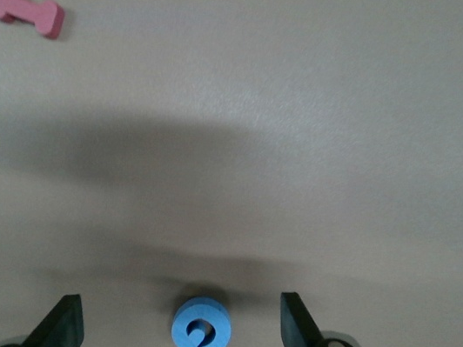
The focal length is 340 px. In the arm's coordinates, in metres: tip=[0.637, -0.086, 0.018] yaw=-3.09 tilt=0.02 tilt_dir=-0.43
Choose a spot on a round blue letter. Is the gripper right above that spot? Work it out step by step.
Round blue letter: at (200, 329)
Spot straight below the gripper: (186, 276)
Offset right in the image ≈ 0.008 m
Offset up in the image ≈ -0.025 m
Image right, in the arm's axes = (cos(yaw), sin(yaw)) = (cos(-3.09), sin(-3.09)) = (-0.999, -0.052)
Image up, in the arm's axes = (-sin(yaw), cos(yaw)) = (0.052, -0.999)
Move = offset right × image right + offset up × image up = 0.008 × (-0.999, -0.052) + (-0.025) × (0.052, -0.999) = (-0.009, 0.025) m
Target = tip + move = (0.637, -0.086) + (-0.009, 0.025) = (0.628, -0.061) m
Length of the move = √((-0.009)² + 0.025²) = 0.027 m
Lined up (within 0.02 m)? 0.027 ≥ 0.02, so no
